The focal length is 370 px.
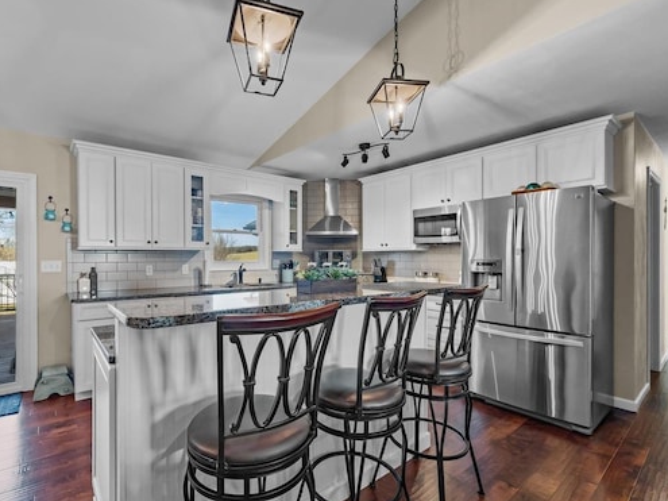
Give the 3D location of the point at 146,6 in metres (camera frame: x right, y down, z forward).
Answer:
(-1.34, -1.73, 2.52)

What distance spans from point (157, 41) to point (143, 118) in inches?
35.9

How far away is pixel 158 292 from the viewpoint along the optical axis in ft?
11.9

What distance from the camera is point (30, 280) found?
10.6 feet

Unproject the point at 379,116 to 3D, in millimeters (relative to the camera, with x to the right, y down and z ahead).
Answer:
(383, -1182, 3353)

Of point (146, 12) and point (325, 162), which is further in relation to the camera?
point (325, 162)

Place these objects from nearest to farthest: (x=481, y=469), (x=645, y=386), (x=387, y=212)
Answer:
(x=481, y=469)
(x=645, y=386)
(x=387, y=212)

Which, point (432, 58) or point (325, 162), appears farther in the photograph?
point (325, 162)

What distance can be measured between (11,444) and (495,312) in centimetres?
383

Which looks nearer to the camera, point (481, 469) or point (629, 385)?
point (481, 469)

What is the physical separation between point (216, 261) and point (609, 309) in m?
4.05

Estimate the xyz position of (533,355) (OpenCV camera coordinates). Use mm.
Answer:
(1570, 845, 3101)

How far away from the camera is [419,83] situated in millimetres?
2063

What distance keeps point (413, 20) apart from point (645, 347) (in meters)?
3.54

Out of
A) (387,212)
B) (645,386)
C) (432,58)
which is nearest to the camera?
(432,58)

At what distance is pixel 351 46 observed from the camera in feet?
10.9

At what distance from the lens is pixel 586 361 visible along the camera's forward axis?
289 centimetres

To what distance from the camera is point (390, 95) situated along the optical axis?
7.07 ft

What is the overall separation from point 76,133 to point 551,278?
14.7 ft

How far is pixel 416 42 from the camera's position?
9.98 ft

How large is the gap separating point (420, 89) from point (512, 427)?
2552 mm

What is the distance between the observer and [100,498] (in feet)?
5.08

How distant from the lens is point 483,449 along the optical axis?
2577 mm
